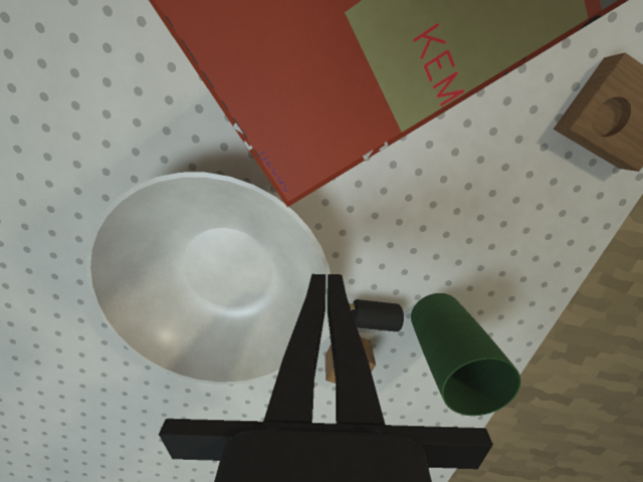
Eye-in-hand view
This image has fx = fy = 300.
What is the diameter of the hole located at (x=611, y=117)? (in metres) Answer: 0.025m
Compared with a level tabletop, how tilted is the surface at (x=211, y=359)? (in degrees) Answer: 54 degrees
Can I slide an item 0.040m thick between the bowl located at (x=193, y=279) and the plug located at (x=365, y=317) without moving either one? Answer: Nope
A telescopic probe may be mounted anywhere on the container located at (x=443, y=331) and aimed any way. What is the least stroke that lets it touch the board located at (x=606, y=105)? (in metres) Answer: 0.146m
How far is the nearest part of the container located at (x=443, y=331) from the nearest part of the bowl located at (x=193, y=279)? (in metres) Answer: 0.078m
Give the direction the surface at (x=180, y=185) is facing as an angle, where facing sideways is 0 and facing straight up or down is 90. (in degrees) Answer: 32 degrees
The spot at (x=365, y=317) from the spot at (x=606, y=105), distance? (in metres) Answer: 0.224m
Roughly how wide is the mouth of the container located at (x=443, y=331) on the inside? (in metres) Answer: 0.049m
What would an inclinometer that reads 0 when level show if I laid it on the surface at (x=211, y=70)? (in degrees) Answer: 0 degrees
